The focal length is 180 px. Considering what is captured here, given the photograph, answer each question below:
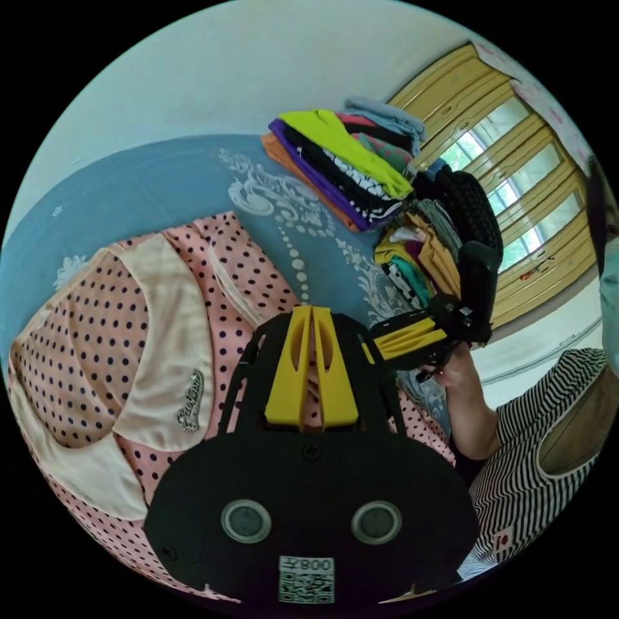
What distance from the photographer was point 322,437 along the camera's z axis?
0.166 ft

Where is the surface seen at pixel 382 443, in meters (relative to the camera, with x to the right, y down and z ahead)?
(0.023, 0.042, 0.048)

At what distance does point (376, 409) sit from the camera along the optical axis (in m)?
0.064

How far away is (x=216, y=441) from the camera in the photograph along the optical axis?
0.154ft

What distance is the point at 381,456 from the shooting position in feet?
0.146

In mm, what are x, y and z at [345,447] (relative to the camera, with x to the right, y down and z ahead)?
(10, 42, 48)

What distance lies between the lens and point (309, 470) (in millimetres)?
42

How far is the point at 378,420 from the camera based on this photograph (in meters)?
0.060

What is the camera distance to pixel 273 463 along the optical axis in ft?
0.142

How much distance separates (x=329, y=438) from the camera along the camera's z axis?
0.165ft

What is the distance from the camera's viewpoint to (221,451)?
1.75 inches
